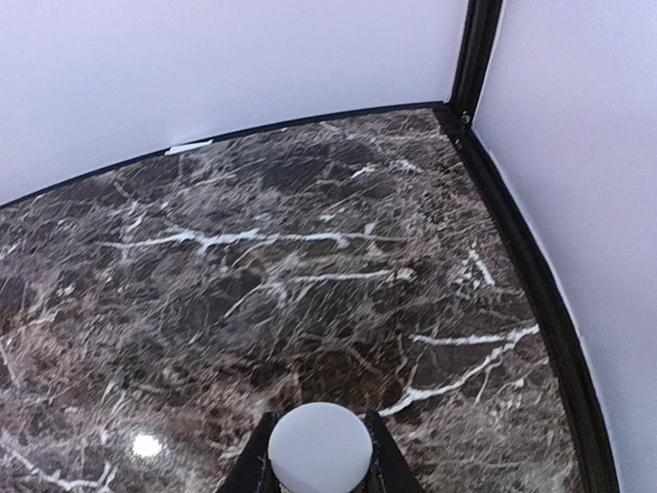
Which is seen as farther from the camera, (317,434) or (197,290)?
(197,290)

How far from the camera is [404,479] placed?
6.0 cm

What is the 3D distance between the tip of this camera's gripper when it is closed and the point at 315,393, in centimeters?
16.9

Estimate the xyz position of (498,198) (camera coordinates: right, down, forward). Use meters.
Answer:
(0.196, -0.053, 0.348)

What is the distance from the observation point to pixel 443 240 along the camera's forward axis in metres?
0.311

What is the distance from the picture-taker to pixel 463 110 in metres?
0.439

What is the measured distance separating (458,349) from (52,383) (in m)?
0.378

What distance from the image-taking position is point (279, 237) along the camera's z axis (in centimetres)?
32.7

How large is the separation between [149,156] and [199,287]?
0.235m

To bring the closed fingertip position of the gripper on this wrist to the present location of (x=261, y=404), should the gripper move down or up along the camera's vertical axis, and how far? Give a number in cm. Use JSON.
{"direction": "down", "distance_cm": 6.8}

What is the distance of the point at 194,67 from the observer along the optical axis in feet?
1.146

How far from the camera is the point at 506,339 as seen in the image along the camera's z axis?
0.258m

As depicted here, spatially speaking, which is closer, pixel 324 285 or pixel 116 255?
pixel 324 285

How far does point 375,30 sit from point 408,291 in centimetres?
29.3

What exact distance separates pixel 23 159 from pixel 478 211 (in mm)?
603

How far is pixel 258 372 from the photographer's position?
10.37 inches

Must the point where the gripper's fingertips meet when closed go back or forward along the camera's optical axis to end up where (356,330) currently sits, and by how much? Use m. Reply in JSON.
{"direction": "forward", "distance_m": 0.182}

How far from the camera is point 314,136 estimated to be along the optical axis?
1.297 feet

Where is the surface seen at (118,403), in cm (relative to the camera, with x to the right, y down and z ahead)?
(-17.5, 13.6, 25.2)

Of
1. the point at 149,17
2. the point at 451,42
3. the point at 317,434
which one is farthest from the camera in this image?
the point at 451,42

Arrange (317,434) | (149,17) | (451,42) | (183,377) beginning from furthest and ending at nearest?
(451,42) > (149,17) > (183,377) > (317,434)

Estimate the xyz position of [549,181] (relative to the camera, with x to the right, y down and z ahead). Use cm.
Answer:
(24.3, -6.9, 31.2)

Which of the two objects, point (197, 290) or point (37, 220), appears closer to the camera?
point (197, 290)

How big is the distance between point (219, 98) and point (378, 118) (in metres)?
0.197

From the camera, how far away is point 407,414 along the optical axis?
0.778 ft

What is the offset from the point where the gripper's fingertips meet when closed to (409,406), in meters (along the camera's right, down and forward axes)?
(0.067, 0.067, 0.147)

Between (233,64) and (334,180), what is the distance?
180 millimetres
